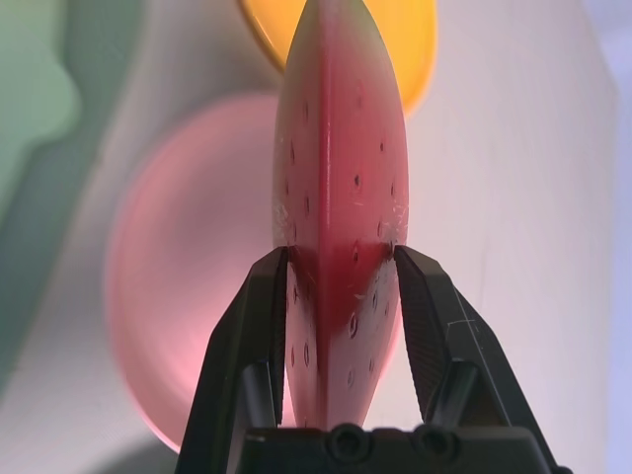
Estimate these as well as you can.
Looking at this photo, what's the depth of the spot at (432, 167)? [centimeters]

31.9 cm

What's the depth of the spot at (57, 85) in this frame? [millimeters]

153 mm

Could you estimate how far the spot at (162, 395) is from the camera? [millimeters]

174 mm

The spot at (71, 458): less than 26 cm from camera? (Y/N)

Y

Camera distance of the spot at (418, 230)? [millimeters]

305 mm

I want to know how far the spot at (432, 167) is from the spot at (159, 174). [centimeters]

22.2 cm

